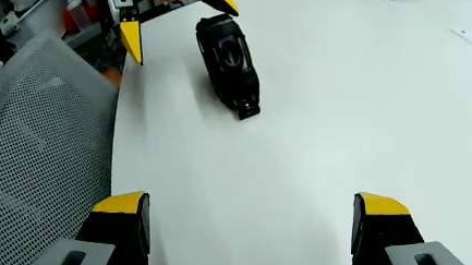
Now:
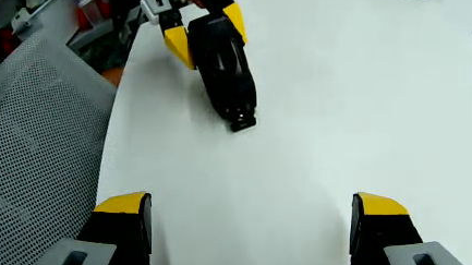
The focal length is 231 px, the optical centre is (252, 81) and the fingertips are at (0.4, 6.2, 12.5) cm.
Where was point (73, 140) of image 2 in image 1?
[79, 138]
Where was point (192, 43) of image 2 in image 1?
[202, 41]
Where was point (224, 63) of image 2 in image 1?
[234, 60]
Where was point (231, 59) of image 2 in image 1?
[239, 56]
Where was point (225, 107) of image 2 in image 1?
[232, 99]
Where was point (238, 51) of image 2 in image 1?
[244, 49]
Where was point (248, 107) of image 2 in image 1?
[253, 98]
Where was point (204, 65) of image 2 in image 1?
[212, 62]
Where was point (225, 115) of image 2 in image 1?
[232, 105]
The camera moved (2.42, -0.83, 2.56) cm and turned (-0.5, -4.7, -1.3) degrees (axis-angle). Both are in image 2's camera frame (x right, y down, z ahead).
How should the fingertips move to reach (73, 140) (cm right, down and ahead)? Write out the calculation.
Match in image 1: (79, 138)
Lens distortion: too large to triangulate
Estimated depth ~ 21.6 cm
Right of the camera ~ -22.0 cm
Down from the camera ~ 7.3 cm
Offset = (right, down, depth) - fingertips = (-22.0, 7.3, 21.6) - (0.4, 6.2, 12.5) = (-22.4, 1.1, 9.1) cm
Would closing now pinch that exact spot? no
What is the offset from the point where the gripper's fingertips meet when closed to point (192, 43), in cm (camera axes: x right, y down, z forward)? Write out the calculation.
Match in image 1: (202, 41)
Lens distortion: small
Without the rotation = (202, 41) rotated by (0.5, 4.7, 1.3) degrees = (222, 39)
Parallax in x = 222 - 192 = 30 px
Pixels from centre = 222 - 252 = -30 px
Depth = (focal length * move right - pixels from centre * move ahead) / parallax = (231 * 2.42 - (-30) * 2.56) / 30 = (559.02 - (-76.8)) / 30 = 635.82 / 30 = 21.2 cm
Right of the camera = (x - centre x) * depth / focal length = (192 - 252) * 21.2 / 231 = -5.5 cm
Down from the camera = (y - centre y) * depth / focal length = (43 - 81) * 21.2 / 231 = -3.5 cm
Offset = (right, down, depth) - fingertips = (-5.5, -3.5, 21.2) - (0.4, 6.2, 12.5) = (-5.9, -9.7, 8.7) cm
Would closing now pinch that exact spot? no
